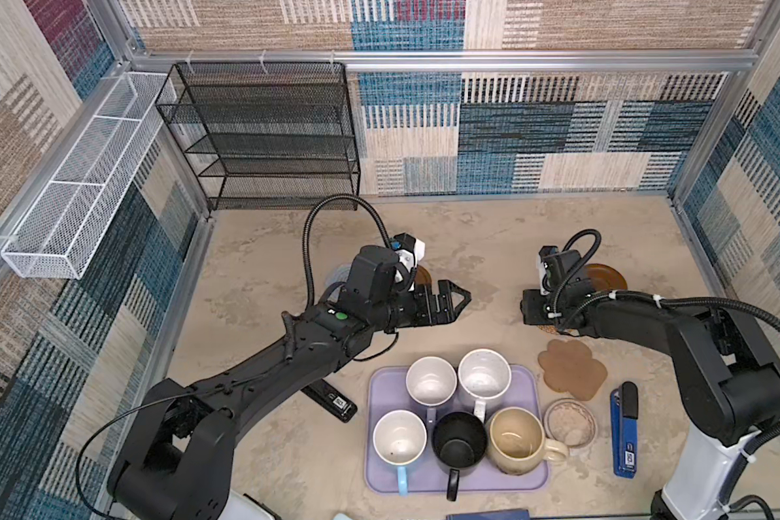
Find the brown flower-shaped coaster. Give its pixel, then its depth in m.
(569, 367), 0.934 m
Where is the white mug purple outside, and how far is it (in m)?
(431, 382), 0.900 m
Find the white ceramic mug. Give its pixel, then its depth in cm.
(485, 376), 91.1 cm
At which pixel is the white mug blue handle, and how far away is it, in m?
(399, 437), 0.849 m
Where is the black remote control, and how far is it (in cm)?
(338, 405), 86.5 cm
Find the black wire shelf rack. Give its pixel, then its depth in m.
(257, 134), 1.113 m
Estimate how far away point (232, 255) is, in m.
1.129
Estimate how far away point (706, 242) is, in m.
1.168
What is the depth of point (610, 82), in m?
1.034
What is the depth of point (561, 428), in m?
0.873
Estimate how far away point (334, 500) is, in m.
0.807
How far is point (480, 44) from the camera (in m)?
0.962
